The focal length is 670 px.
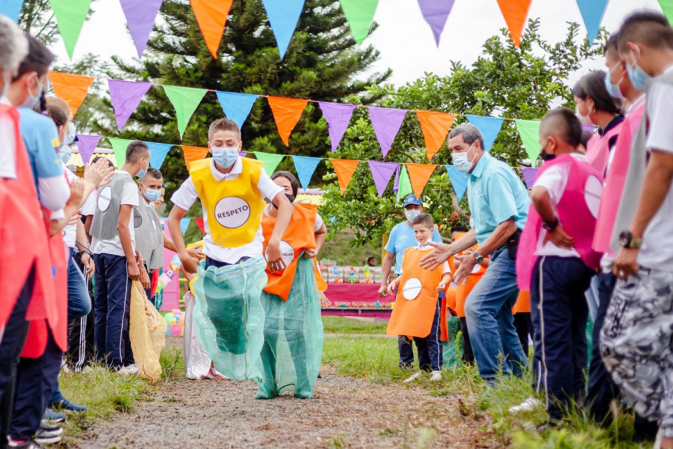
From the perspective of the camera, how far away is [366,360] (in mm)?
7836

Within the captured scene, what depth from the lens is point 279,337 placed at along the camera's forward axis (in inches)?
211

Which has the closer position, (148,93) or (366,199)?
(366,199)

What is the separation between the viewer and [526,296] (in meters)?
5.09

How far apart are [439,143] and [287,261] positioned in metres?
5.43

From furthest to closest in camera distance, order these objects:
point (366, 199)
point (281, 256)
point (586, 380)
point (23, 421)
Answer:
point (366, 199), point (281, 256), point (586, 380), point (23, 421)

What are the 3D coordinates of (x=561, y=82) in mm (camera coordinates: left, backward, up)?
(-4158, -12406, 2631)

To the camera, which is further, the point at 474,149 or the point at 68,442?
the point at 474,149

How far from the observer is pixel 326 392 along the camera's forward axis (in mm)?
5707

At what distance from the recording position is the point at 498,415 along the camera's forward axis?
11.6ft

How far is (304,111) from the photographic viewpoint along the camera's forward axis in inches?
905

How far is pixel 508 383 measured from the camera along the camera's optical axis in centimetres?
420

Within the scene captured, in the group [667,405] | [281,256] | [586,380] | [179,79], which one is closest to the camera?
[667,405]

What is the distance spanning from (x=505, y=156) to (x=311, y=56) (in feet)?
46.0

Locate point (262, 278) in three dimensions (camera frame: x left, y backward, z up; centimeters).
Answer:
(55, -493, -40)

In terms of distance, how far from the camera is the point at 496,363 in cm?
487

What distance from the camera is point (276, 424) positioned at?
13.4ft

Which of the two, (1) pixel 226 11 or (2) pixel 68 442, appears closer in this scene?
(2) pixel 68 442

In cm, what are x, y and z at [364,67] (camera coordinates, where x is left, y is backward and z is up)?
(-105, -2484, 582)

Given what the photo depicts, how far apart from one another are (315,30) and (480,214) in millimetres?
21001

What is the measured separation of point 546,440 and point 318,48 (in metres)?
22.8

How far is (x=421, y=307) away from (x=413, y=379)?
72 centimetres

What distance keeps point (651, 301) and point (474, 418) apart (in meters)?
1.60
